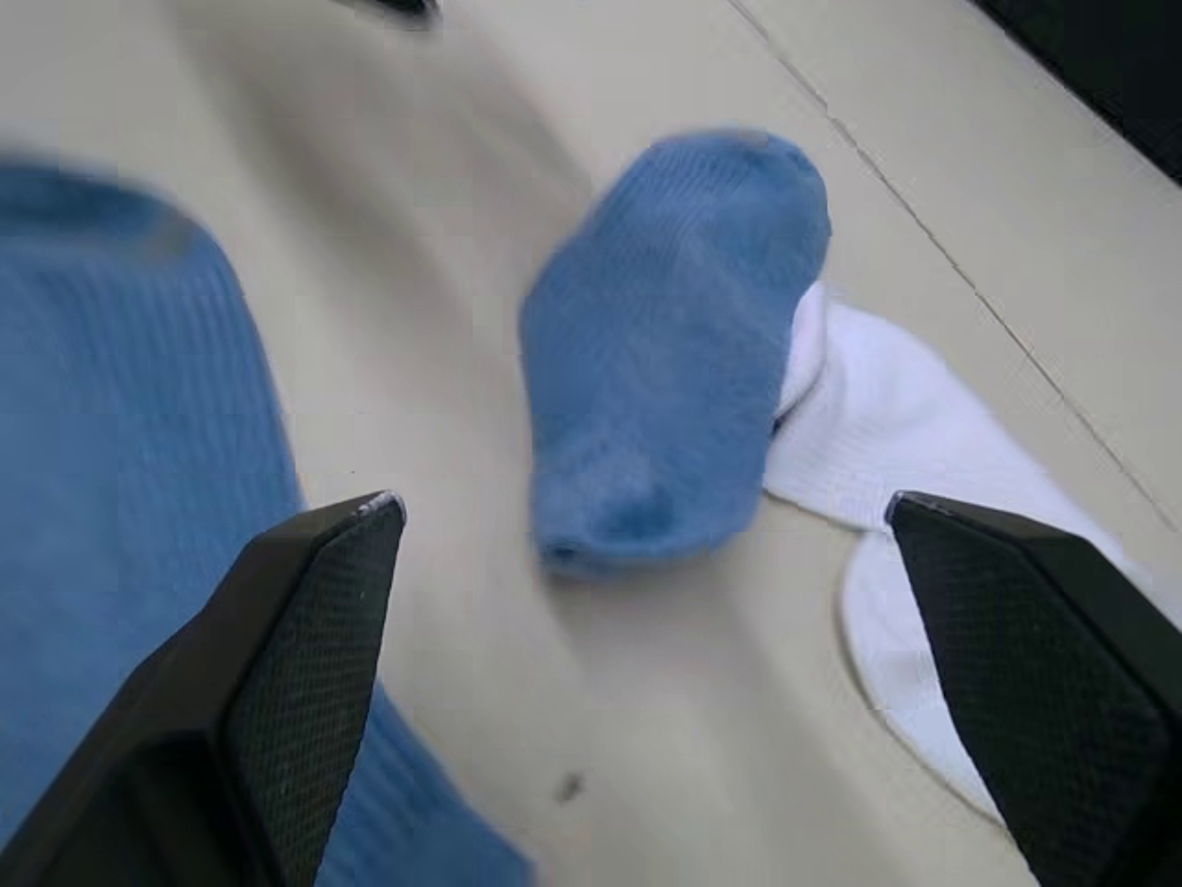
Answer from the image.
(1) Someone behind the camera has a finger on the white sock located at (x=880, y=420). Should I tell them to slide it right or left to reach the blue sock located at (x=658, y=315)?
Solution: left
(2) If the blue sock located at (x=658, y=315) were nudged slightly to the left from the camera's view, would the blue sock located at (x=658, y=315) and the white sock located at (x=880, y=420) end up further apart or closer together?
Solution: further apart
